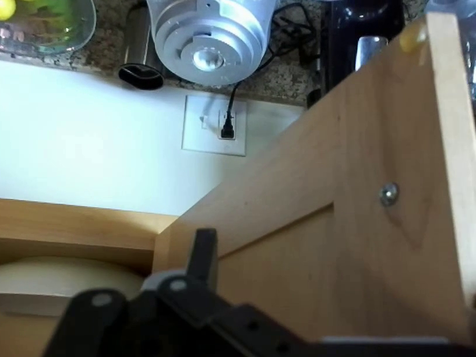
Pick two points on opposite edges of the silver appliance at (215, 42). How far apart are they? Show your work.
True span ≈ 17.9 cm
Edges: (154, 42), (267, 42)
Span in the image = 267 - 154 = 113 px
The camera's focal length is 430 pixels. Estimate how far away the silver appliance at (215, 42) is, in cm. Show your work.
Distance = focal length * true span / span in the image = 430 * 17.9 / 113 = 68.1 cm
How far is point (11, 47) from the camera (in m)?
0.752
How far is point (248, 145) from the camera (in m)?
0.868
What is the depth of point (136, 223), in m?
0.459
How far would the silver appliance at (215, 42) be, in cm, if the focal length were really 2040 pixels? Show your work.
Distance = focal length * true span / span in the image = 2040 * 17.9 / 113 = 323.2 cm
